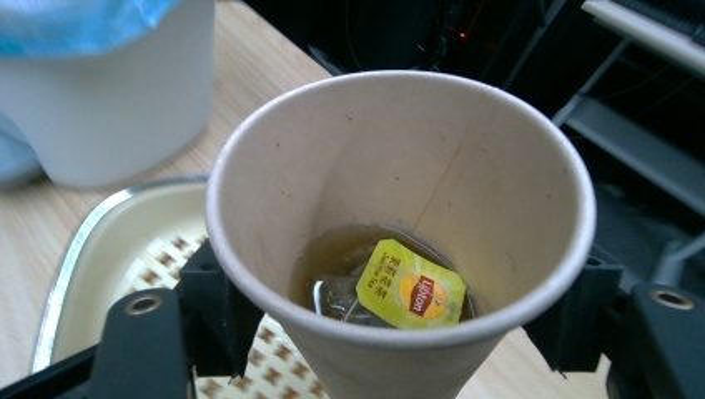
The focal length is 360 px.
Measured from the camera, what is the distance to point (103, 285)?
0.507ft

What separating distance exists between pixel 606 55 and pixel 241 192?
6.630ft

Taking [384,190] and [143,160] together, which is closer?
[384,190]

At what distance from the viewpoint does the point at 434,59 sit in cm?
190.2

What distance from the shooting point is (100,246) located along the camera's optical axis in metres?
0.153

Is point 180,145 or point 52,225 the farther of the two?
point 180,145

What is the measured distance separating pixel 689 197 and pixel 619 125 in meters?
0.392

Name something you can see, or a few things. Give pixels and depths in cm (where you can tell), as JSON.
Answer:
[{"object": "soaked tea bag", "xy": [341, 291]}, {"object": "paper cup", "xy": [399, 223], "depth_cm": 14.6}, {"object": "square yellow tag", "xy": [411, 291]}]

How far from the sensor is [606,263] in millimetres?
69

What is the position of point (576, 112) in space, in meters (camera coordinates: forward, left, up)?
(1.652, -1.039, 0.408)

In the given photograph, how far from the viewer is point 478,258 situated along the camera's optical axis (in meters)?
0.115

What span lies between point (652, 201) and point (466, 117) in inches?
84.79

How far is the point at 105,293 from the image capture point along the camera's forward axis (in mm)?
155

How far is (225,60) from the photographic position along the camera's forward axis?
50.2 cm

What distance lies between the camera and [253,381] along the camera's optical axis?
0.478 feet

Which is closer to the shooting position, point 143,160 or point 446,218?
point 446,218

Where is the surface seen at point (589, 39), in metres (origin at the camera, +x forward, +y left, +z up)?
(1.617, -1.079, 0.731)

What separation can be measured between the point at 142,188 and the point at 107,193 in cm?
17.7
